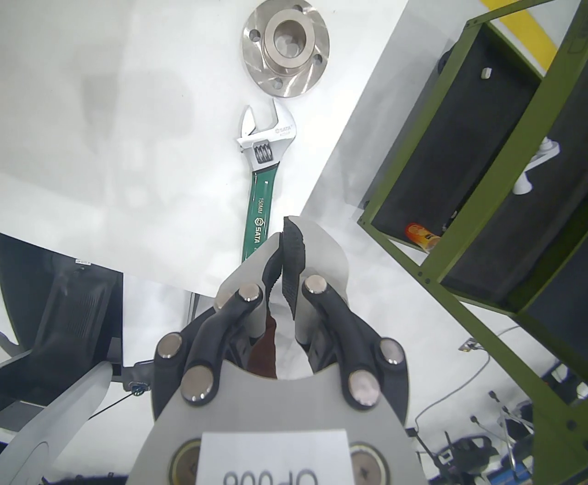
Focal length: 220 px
**Please tell me the depth of the green metal rack located at [482, 161] as seen from the camera. Give it in inches.**
Roughly 28.2 inches

**How far does the camera sit from the metal flange located at [285, 46], in inches?**
Roughly 5.4 inches

**i need the depth for the green-handled wrench located at [261, 185]
Give it in inches.**
Roughly 6.8 inches

